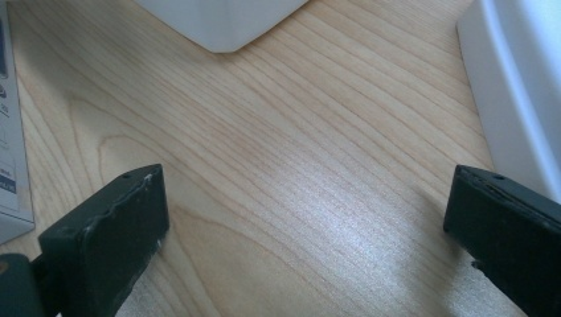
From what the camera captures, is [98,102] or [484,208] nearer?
[484,208]

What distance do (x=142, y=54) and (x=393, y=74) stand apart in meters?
0.116

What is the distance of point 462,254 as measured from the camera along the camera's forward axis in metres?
0.093

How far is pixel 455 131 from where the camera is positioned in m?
0.114

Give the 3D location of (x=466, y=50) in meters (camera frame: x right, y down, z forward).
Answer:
(0.084, -0.049, 0.129)

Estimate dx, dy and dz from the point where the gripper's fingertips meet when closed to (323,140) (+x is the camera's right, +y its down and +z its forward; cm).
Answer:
(0.8, -1.3, 0.0)

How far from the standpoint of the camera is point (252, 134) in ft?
0.374

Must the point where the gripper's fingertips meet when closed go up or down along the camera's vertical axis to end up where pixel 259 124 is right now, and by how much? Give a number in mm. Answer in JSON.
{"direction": "up", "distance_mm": 20}

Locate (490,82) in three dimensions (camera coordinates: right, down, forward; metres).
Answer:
(0.082, -0.030, 0.112)

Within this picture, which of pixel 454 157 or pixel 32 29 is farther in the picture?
pixel 32 29

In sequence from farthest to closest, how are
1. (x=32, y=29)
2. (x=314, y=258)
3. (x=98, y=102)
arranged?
(x=32, y=29) > (x=98, y=102) > (x=314, y=258)

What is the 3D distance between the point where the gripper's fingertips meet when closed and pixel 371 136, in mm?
31

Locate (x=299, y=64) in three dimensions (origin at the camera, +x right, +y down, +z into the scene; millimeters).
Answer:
(9, -43, 130)

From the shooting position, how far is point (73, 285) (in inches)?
2.16

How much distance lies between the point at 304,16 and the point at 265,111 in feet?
0.201

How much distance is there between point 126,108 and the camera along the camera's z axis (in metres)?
0.120

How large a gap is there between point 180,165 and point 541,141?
0.399 feet

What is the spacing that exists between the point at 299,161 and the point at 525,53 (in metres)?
0.089

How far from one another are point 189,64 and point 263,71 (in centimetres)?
3.4

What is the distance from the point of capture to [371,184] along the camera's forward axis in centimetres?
10.4

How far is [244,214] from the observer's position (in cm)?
10.0

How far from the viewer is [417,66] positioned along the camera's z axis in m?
0.129

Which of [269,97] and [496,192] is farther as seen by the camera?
[269,97]

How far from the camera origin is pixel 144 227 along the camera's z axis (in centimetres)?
7.4

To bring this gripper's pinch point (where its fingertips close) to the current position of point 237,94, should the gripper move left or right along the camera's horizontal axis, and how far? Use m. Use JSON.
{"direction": "left", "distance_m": 0.027}

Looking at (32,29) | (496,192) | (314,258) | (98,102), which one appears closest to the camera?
(496,192)

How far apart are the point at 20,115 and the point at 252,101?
9.7 cm
